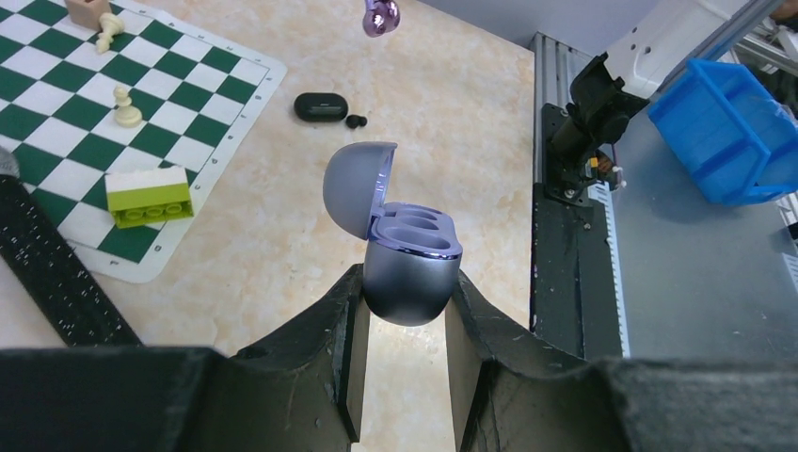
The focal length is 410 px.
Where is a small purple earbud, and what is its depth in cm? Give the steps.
Position in the image: (380, 18)
Edges: (363, 18), (399, 18)
Size in the image = 399 - 363 = 36 px
Actual size: about 2.0 cm
Distance = focal length * actual size / size in the image = 410 * 2.0 / 36 = 22.8 cm
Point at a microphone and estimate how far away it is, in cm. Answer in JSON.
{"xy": [84, 317], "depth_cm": 29.7}
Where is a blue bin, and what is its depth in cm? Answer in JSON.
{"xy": [726, 127], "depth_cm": 63.6}
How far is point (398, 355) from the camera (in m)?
0.40
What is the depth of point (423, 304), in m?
0.11
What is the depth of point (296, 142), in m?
0.48
